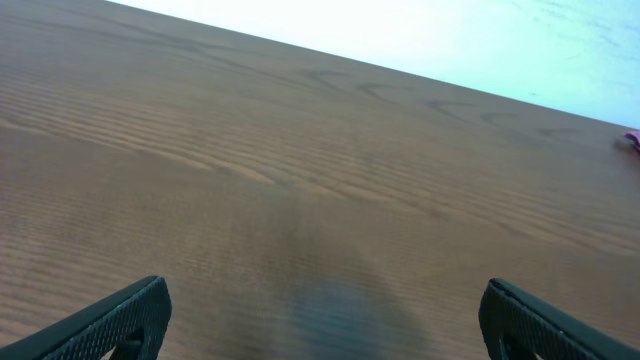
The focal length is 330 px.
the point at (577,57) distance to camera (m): 0.57
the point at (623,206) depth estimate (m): 0.43
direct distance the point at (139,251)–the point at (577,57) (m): 0.73
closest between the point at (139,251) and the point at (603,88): point at (139,251)
